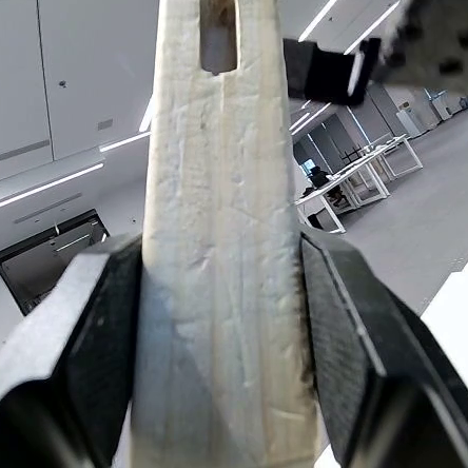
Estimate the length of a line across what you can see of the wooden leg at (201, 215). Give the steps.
True size ≈ 3.9 cm
Edges: (145, 215), (295, 215)
Size in the image = 295 - 145 = 150 px
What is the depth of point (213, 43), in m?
0.099
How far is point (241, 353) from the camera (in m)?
0.073
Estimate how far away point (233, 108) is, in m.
0.090
